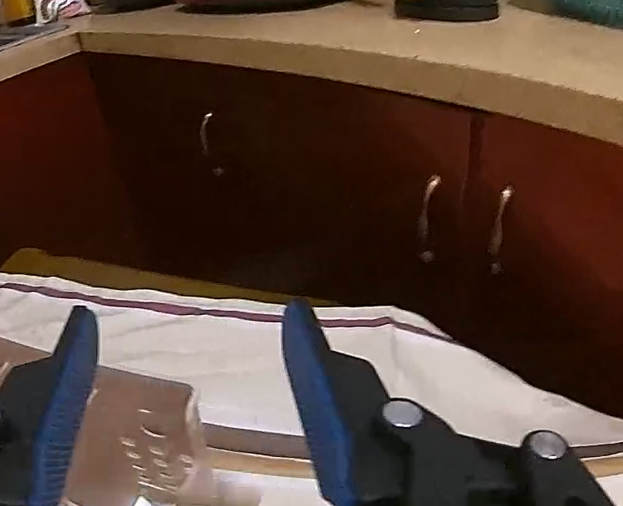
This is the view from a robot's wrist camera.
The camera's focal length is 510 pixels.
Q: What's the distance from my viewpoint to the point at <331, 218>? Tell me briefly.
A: Roughly 25.3 in from the viewpoint.
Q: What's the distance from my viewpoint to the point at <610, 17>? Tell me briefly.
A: Roughly 22.2 in from the viewpoint.
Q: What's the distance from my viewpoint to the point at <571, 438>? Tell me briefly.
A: Roughly 14.2 in from the viewpoint.
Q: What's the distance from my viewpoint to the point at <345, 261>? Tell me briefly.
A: Roughly 26.2 in from the viewpoint.
